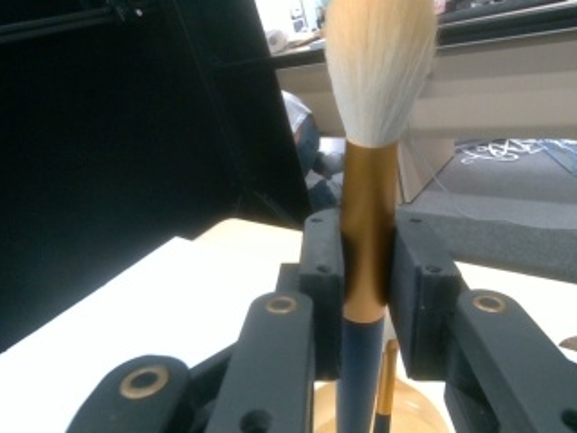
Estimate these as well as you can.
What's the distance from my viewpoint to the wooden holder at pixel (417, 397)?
0.189 metres
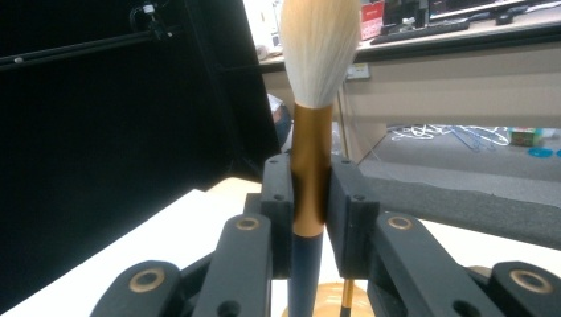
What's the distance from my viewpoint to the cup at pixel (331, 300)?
0.243 metres
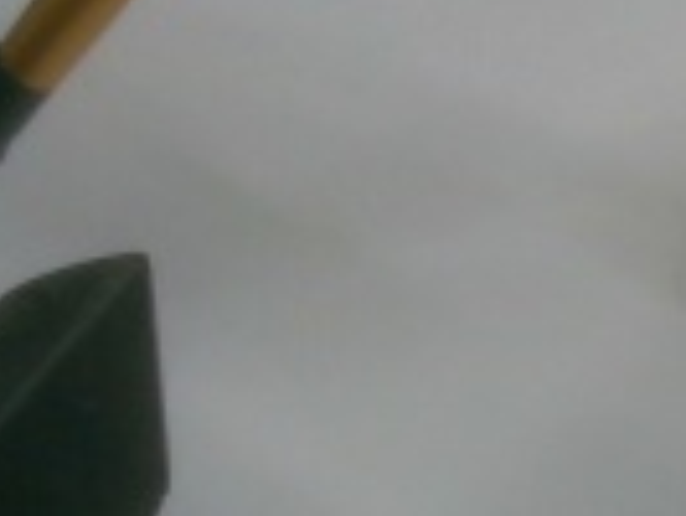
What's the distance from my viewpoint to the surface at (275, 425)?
0.278 metres
